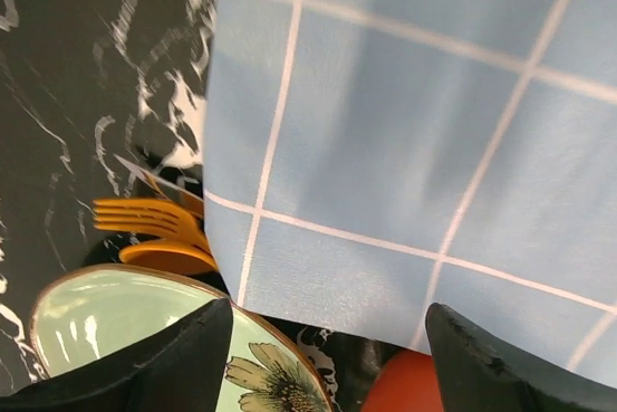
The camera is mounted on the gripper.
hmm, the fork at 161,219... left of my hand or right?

It's left for the fork at 161,219.

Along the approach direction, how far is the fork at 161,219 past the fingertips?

About 7.1 cm, forward only.

